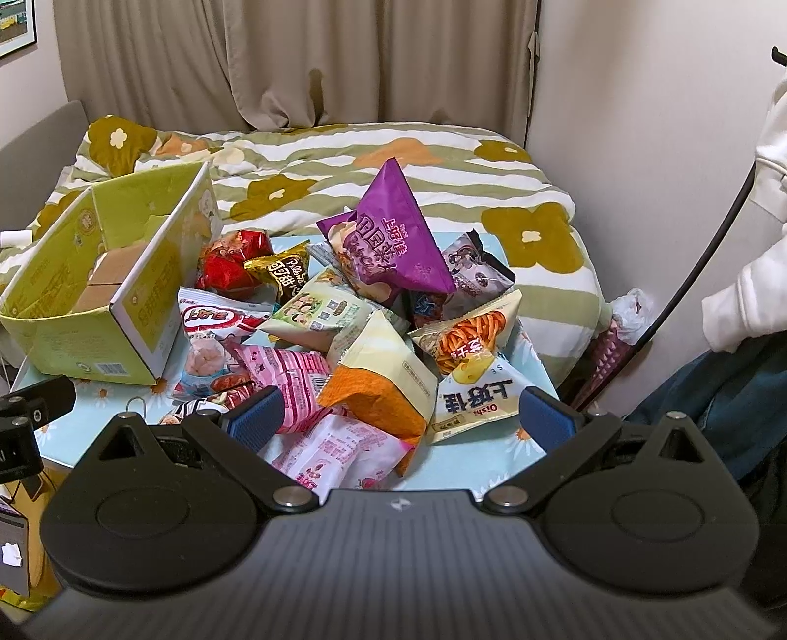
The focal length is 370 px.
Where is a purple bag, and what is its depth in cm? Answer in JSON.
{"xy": [399, 241], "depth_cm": 34.8}
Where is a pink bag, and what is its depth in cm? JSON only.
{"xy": [290, 379], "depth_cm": 28.8}
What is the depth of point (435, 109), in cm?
141.8
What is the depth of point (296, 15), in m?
1.01
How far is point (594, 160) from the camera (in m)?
1.01
